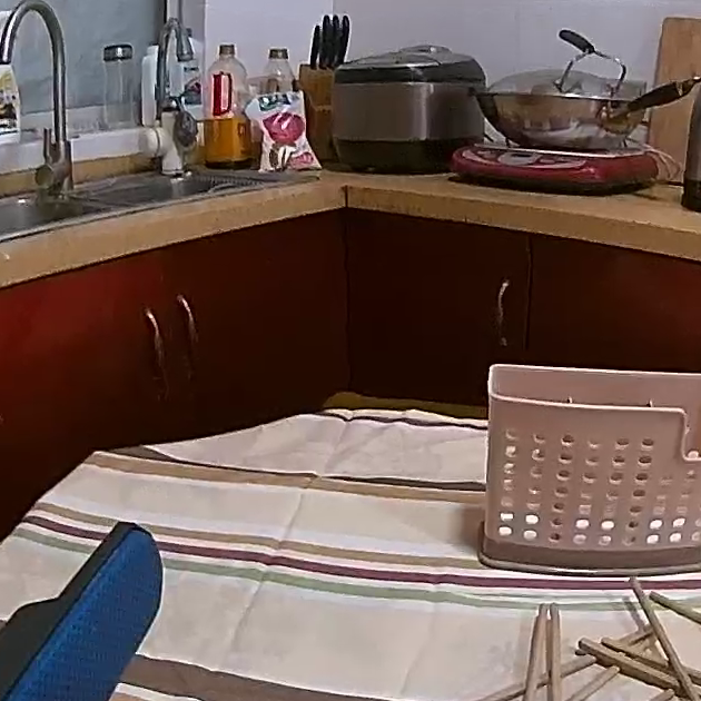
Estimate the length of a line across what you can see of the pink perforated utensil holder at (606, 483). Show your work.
True size ≈ 15.4 cm
Edges: (601, 570), (612, 370)
Apparent size = √((612 − 601)² + (570 − 370)²) = 200 px
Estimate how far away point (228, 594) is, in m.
0.461
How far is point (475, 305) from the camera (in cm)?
107.2
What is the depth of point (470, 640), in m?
0.432
